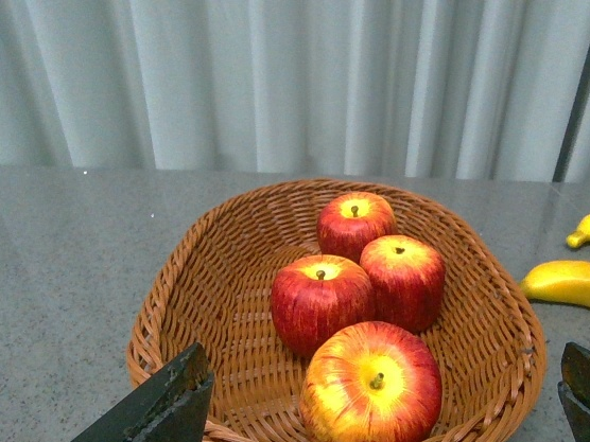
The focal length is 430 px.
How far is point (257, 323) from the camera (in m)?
0.329
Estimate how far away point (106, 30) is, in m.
0.617
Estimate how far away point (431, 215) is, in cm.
40.3
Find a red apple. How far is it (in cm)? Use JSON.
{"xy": [357, 217], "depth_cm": 35.3}
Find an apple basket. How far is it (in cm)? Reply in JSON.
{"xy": [208, 296], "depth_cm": 32.4}
